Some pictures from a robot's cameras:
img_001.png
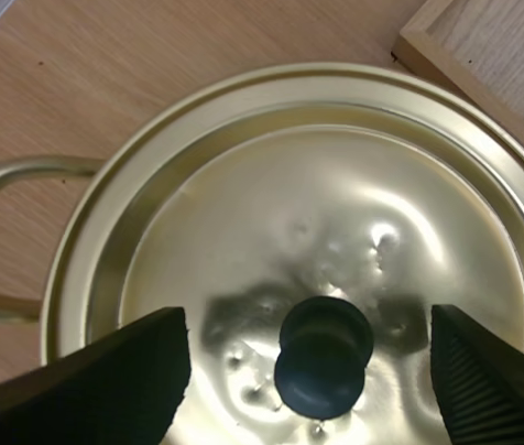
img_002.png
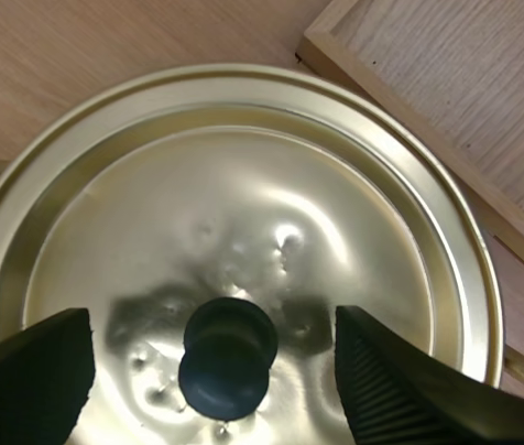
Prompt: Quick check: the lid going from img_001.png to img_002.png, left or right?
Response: left

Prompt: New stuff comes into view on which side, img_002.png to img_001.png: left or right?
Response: left

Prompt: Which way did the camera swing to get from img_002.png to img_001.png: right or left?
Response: left

